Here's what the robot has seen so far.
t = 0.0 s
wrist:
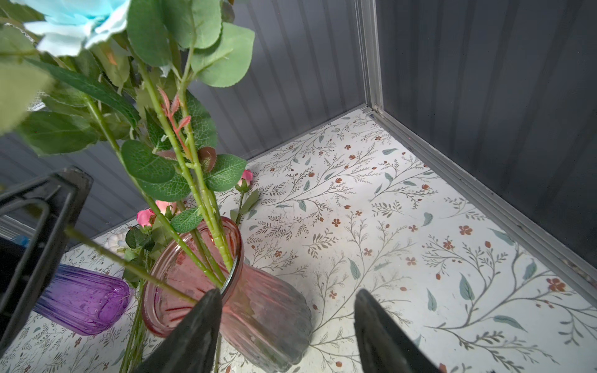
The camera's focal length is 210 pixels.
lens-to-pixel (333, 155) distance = 54 cm
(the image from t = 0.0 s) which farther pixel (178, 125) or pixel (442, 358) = pixel (442, 358)
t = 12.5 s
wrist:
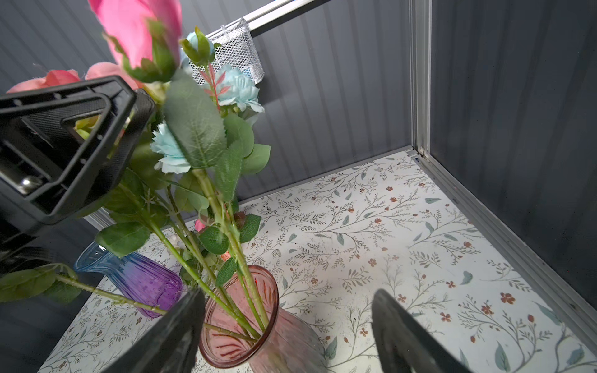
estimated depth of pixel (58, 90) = 11 cm
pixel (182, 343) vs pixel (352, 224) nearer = pixel (182, 343)
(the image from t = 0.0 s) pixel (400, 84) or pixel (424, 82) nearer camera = pixel (424, 82)
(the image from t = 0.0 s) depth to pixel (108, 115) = 16 cm
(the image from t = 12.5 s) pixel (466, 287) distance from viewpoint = 35 cm
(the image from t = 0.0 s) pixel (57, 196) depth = 11 cm
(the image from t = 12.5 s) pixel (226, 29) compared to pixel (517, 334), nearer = pixel (517, 334)
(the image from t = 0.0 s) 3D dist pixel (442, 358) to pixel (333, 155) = 40 cm
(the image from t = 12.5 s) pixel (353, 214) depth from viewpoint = 54 cm
